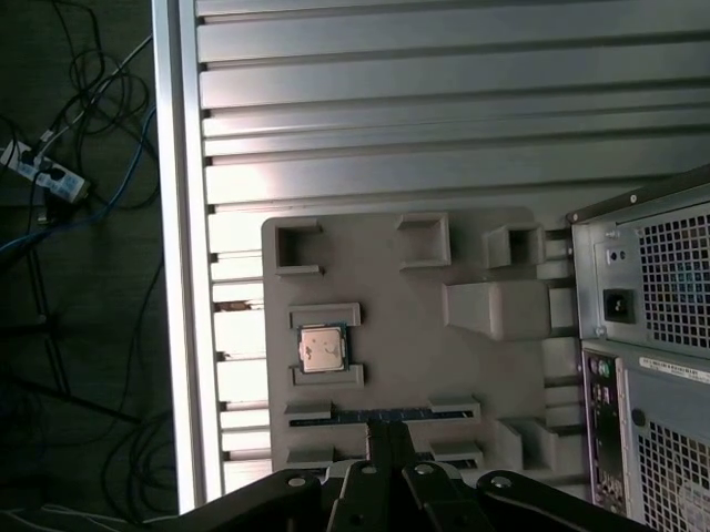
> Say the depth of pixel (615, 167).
around 361 millimeters
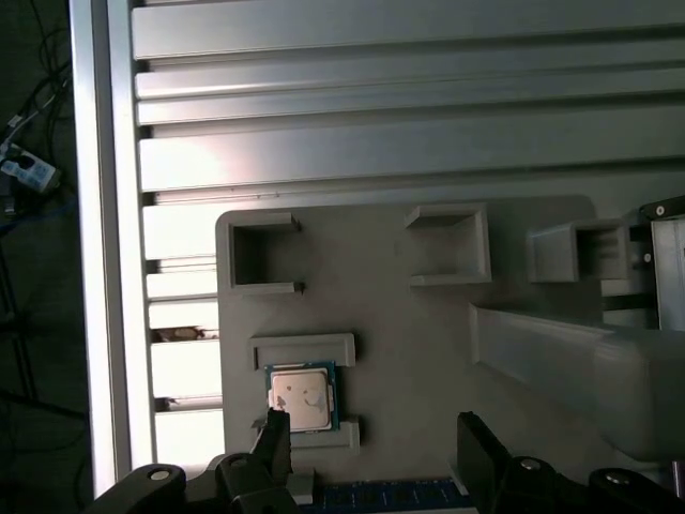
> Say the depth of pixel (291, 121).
around 250 millimeters
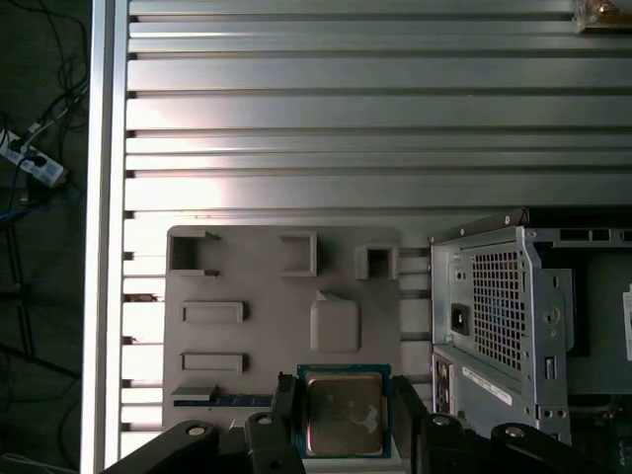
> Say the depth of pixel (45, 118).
around 1237 millimeters
